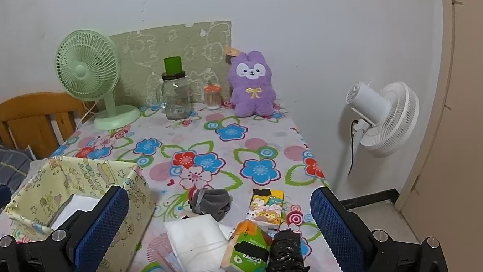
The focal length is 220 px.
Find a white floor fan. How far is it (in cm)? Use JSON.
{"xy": [381, 118], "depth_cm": 59.6}
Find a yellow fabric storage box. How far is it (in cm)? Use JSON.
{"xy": [86, 184], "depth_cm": 33.7}
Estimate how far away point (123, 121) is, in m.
0.663
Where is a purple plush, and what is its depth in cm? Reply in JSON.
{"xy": [253, 85], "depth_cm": 63.8}
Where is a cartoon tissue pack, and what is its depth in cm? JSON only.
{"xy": [267, 208], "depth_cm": 30.6}
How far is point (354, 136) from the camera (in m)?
0.677
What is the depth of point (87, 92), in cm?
54.9
